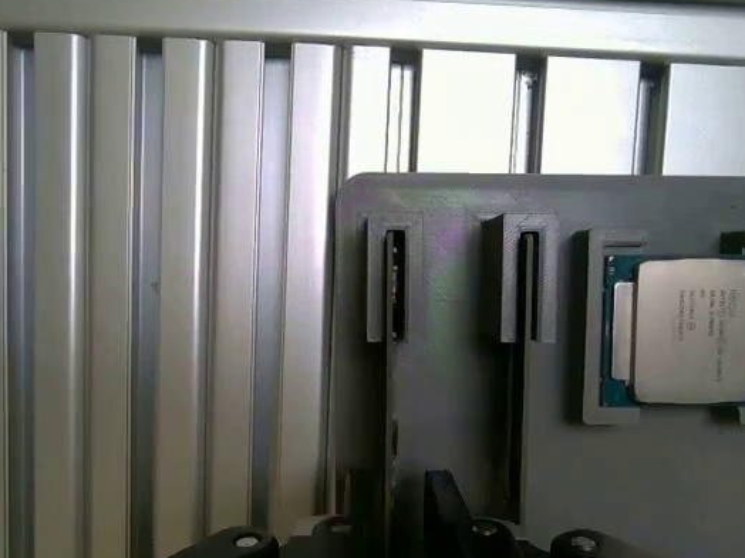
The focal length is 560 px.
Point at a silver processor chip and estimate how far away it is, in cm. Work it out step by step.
Position in the image: (698, 327)
Edges: (698, 259), (698, 402)
Size in pixels = 402 - 259 = 143 px
Physical size: about 4.2 cm
Depth = focal length * physical size / size in pixels = 560 * 4.2 / 143 = 16.4 cm
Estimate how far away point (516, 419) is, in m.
0.163
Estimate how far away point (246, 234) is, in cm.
18.1
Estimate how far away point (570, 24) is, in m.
0.176
